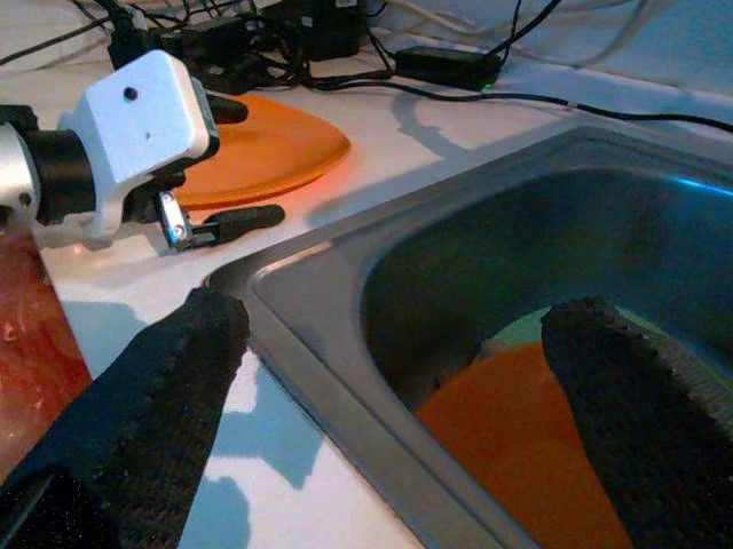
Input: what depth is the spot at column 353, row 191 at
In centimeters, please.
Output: 35.3 centimeters
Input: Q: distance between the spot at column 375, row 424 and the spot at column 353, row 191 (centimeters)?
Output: 20.7 centimeters
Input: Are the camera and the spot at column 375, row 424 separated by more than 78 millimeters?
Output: yes
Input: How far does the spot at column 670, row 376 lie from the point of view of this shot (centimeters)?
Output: 6.7 centimeters
